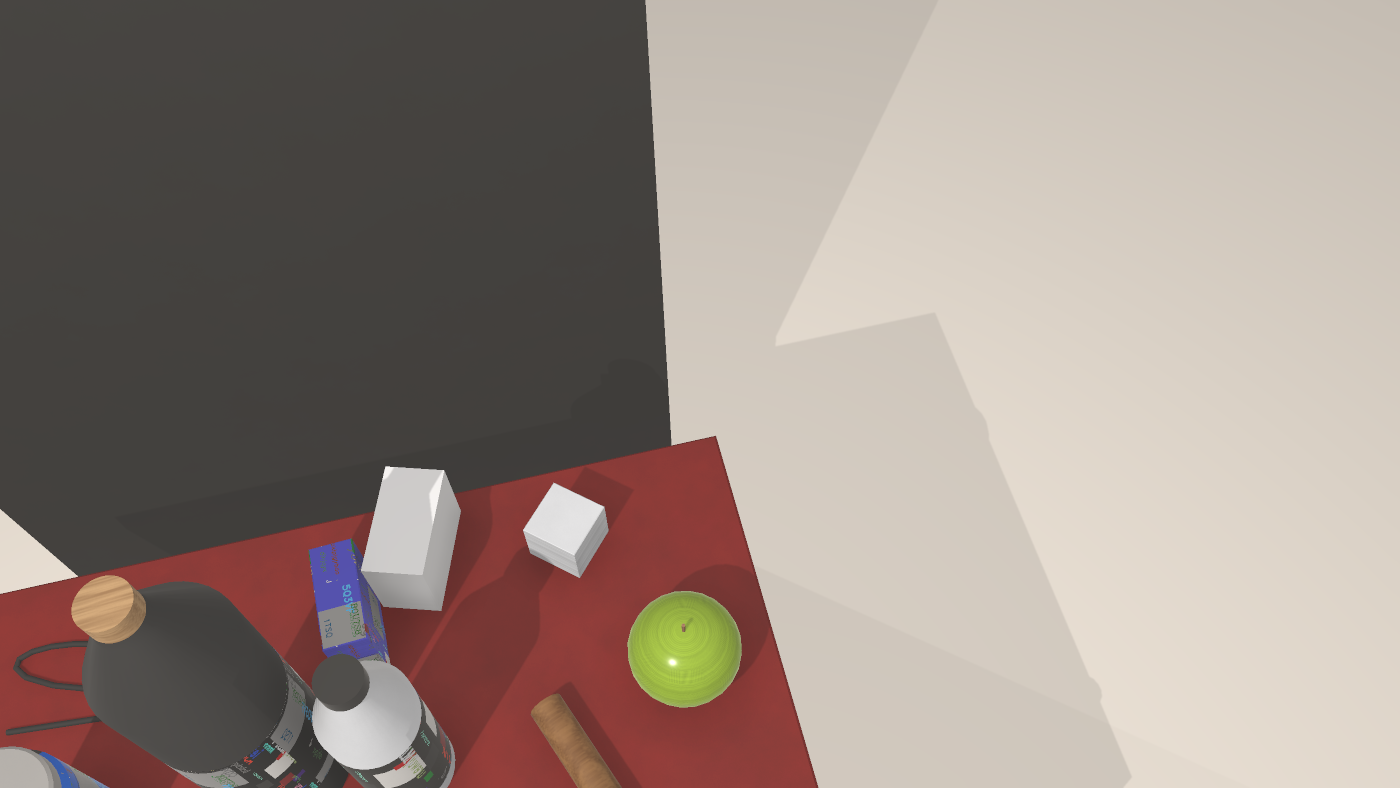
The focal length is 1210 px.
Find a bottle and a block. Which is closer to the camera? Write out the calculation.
Bottle: pixel (198, 687), depth ~ 64.4 cm
Block: pixel (412, 538), depth ~ 88.0 cm
Compare the depths: 64.4 < 88.0
Closer to the camera: bottle
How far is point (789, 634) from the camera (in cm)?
173.7
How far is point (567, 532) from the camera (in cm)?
90.9
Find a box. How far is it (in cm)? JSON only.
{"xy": [346, 604], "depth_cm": 85.0}
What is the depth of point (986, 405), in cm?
193.1
